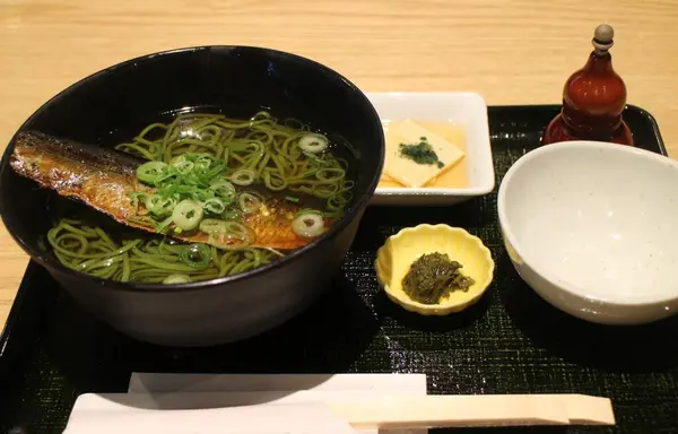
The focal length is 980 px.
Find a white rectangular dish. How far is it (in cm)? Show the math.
Position in the image: (441, 113)
Opposite edges: (424, 93), (461, 200)
Size in pixels = √((461 − 424)² + (200 − 93)²) = 113 px
Actual size ≈ 6.9 cm
Distance from the camera = focal length × actual size ÷ size in pixels = 980 × 6.9 ÷ 113 = 59.8 cm
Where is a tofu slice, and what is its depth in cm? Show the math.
Position in the image: (408, 165)
Opposite edges: (387, 149), (458, 161)
Size in pixels = √((458 − 387)² + (161 − 149)²) = 72 px
Actual size ≈ 4.3 cm
Distance from the camera = focal length × actual size ÷ size in pixels = 980 × 4.3 ÷ 72 = 58.5 cm
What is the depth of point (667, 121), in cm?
61.6
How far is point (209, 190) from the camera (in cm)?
48.8
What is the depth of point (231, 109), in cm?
53.5
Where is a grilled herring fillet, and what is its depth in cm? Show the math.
Position in the image: (119, 182)
Opposite edges: (12, 153), (309, 241)
Size in pixels = √((309 − 12)² + (241 − 153)²) = 310 px
Actual size ≈ 15.2 cm
Distance from the camera = focal length × actual size ÷ size in pixels = 980 × 15.2 ÷ 310 = 48.1 cm
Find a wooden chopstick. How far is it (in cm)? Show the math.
Position in the image: (477, 410)
Opposite edges: (330, 408), (610, 408)
Size in pixels = 610 − 330 = 280 px
Actual size ≈ 11.9 cm
Distance from the camera = focal length × actual size ÷ size in pixels = 980 × 11.9 ÷ 280 = 41.6 cm
